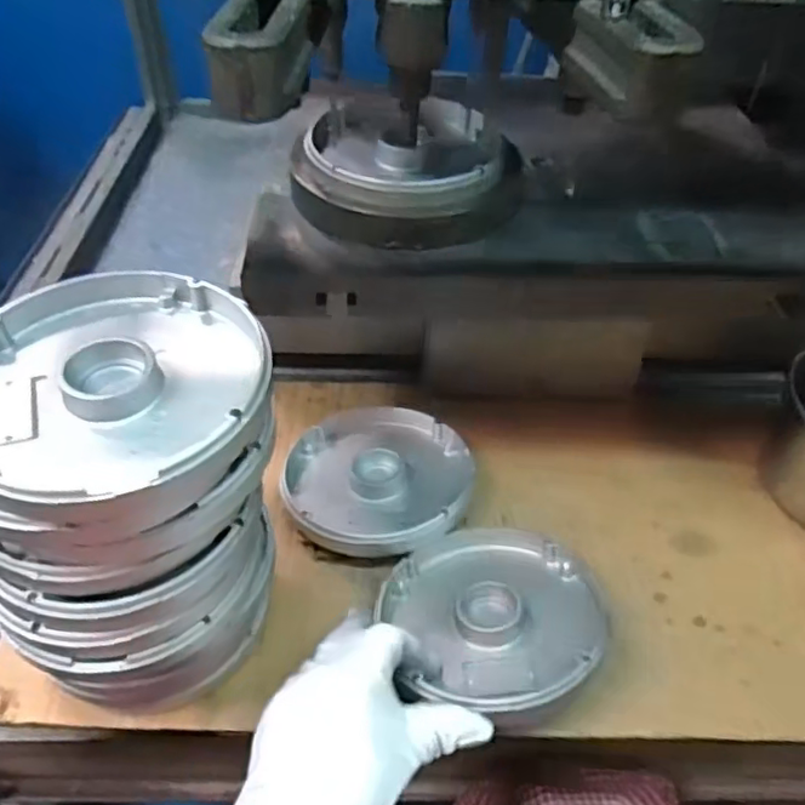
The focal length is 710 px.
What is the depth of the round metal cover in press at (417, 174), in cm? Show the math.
Edge pixels: (291, 167), (503, 157)
Real size ≈ 15.4 cm
Size in the image = √((503 - 291)² + (167 - 157)²) = 212 px
Distance = focal length · real size / size in the image = 710 · 15.4 / 212 = 51.6 cm
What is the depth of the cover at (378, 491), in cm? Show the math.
Edge pixels: (279, 483), (474, 483)
Real size ≈ 14.7 cm
Size in the image = 474 - 279 = 195 px
Distance = focal length · real size / size in the image = 710 · 14.7 / 195 = 53.5 cm
